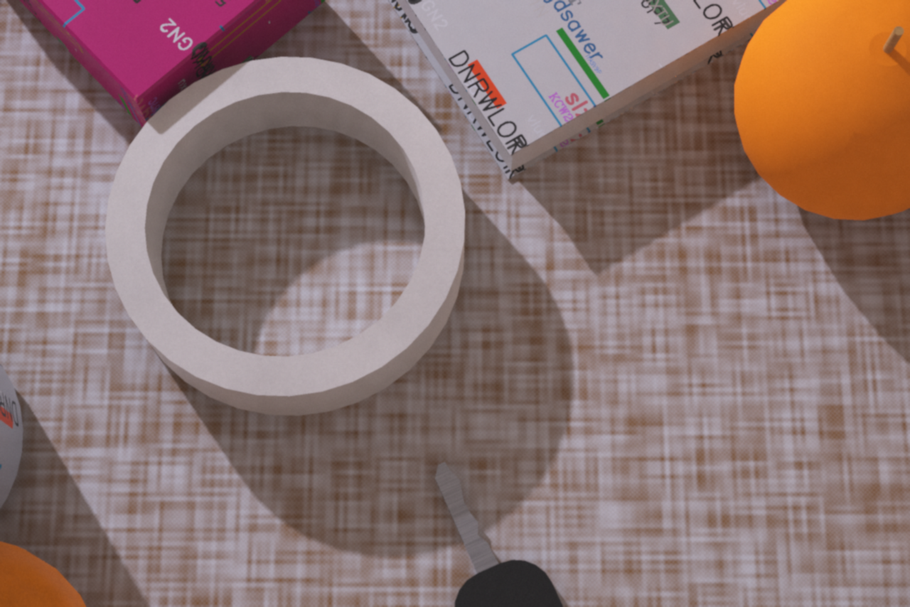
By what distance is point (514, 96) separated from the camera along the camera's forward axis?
1.405ft

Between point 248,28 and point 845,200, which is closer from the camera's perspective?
point 845,200

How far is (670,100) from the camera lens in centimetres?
44.9

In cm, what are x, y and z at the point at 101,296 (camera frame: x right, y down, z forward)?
(-10.0, -0.2, 43.2)

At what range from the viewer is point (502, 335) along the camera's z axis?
429mm

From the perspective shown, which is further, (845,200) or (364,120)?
(364,120)

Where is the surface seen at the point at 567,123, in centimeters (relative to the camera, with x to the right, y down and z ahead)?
(3.2, -5.1, 43.2)

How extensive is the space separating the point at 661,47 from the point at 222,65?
0.126 meters

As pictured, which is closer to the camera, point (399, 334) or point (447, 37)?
point (399, 334)

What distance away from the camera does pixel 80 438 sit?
42.0 centimetres

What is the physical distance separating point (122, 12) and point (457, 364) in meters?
0.135

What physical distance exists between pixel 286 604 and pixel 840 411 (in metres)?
0.161

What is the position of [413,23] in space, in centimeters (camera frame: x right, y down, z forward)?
(-1.2, -8.3, 45.3)

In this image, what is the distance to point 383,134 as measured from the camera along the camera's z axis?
42.6 centimetres

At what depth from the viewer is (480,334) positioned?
429mm

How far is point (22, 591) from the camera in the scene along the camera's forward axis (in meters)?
0.356

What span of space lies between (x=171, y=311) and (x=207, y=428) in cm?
3.7

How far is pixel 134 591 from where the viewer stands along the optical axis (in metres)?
0.408

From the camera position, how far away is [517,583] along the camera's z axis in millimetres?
406

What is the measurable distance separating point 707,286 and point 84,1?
19.2cm

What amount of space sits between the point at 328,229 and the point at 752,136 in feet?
0.400
